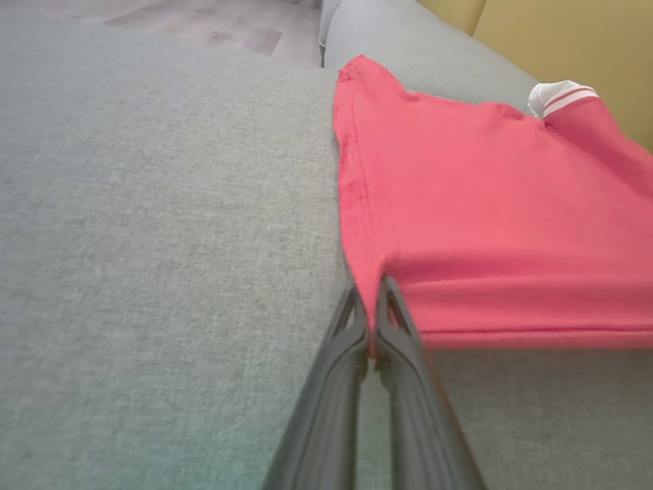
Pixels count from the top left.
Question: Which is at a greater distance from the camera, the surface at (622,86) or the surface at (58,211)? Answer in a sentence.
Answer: The surface at (622,86) is the farther one.

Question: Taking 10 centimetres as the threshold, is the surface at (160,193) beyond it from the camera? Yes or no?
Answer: yes

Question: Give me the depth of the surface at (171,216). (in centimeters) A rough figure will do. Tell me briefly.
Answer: Roughly 16 centimetres.

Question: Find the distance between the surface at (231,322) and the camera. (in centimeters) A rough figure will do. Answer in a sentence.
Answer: It's roughly 13 centimetres from the lens.

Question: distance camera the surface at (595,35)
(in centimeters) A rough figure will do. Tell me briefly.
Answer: 76 centimetres.

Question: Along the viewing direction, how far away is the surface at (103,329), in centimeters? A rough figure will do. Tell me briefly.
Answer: Close to 12 centimetres.

